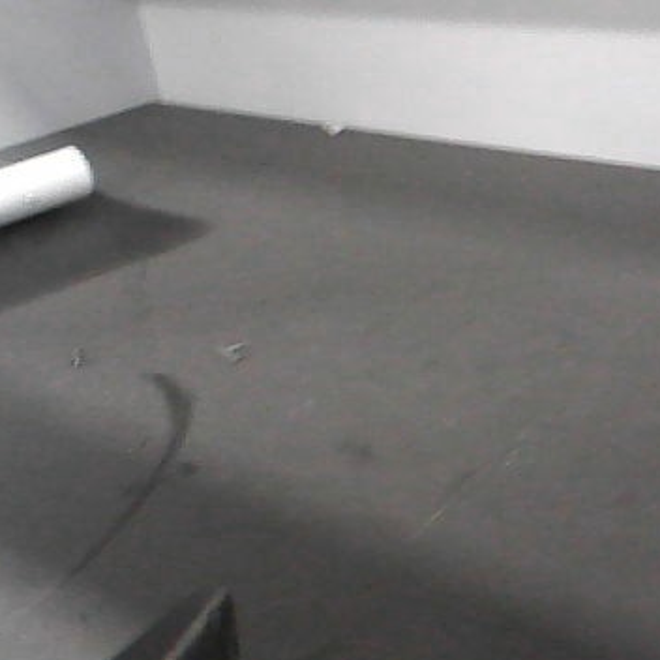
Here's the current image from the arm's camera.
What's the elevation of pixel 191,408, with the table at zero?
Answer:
0.0 centimeters
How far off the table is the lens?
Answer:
23.6 centimeters
